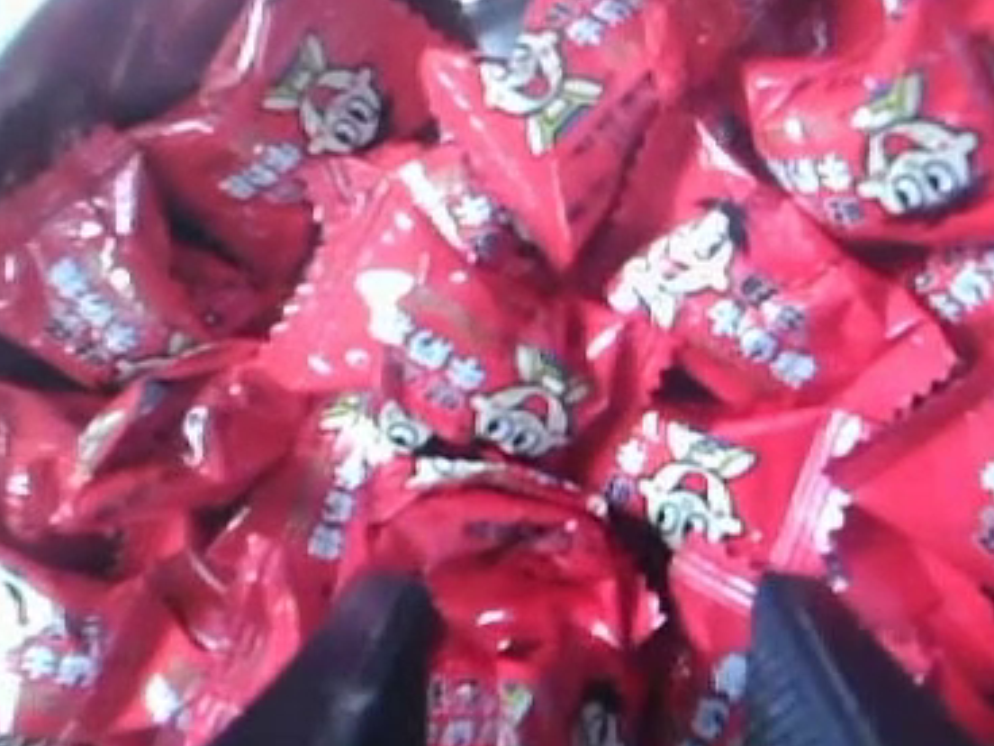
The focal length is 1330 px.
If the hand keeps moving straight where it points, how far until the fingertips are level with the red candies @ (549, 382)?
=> approx. 3.3 centimetres
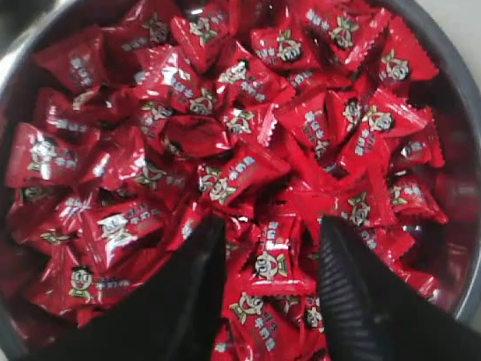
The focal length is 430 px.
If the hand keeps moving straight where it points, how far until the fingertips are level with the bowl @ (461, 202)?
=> approx. 7.2 centimetres
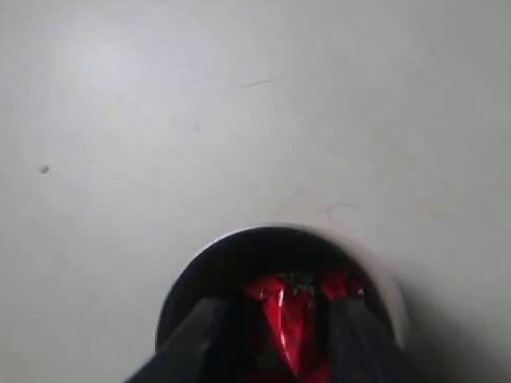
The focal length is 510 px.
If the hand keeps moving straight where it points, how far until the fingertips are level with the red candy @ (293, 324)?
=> approx. 3.4 centimetres
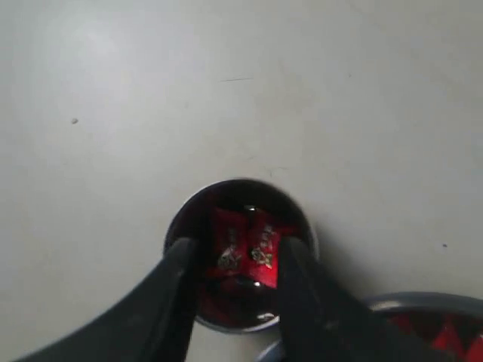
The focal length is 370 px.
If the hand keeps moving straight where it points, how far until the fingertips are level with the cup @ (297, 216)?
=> approx. 4.5 centimetres
